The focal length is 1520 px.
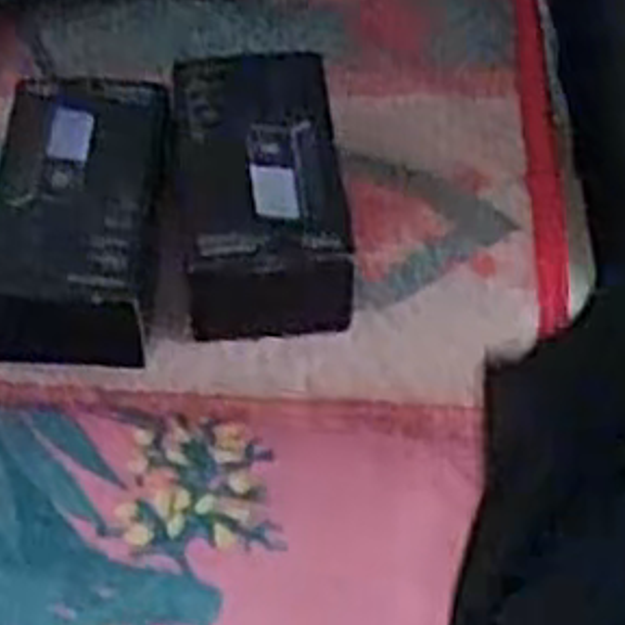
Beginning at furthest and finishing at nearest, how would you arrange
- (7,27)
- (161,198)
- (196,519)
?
(7,27)
(161,198)
(196,519)

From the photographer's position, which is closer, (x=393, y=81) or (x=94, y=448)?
(x=94, y=448)

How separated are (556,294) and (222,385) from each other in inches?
8.31

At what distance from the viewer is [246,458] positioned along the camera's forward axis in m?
0.874

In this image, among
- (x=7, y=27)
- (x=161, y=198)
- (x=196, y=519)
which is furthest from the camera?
(x=7, y=27)

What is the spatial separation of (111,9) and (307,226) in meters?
0.338

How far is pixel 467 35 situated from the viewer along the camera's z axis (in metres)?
1.122

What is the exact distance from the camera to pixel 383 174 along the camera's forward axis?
101.5 centimetres

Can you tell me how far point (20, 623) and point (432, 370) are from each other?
1.024ft

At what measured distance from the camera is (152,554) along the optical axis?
82.5 centimetres

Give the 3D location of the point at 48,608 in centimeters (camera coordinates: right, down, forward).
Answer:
(-14.0, 15.7, 79.9)

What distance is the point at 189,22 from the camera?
1.162 meters

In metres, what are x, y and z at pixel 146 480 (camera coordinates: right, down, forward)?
(-0.094, 0.095, 0.852)

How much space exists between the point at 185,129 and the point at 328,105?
0.358 ft

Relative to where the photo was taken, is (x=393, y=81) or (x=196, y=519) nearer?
(x=196, y=519)

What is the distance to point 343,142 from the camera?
40.03 inches

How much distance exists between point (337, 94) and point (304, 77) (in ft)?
0.125

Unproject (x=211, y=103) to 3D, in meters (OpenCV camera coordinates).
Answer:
(-0.066, -0.136, 0.983)

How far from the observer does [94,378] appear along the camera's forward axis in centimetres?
92.5

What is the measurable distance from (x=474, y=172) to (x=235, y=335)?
0.702 ft

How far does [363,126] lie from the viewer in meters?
1.040

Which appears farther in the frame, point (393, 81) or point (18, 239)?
point (393, 81)

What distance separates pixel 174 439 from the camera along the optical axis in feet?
2.871
